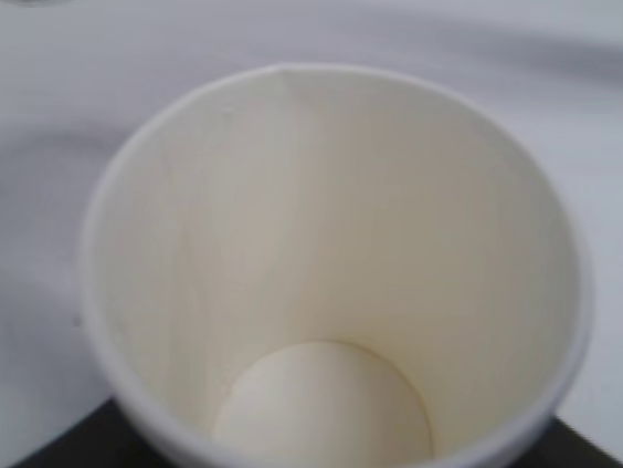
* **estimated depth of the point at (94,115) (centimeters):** 29.8
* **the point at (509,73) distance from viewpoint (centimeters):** 33.9
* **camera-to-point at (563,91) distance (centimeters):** 32.3
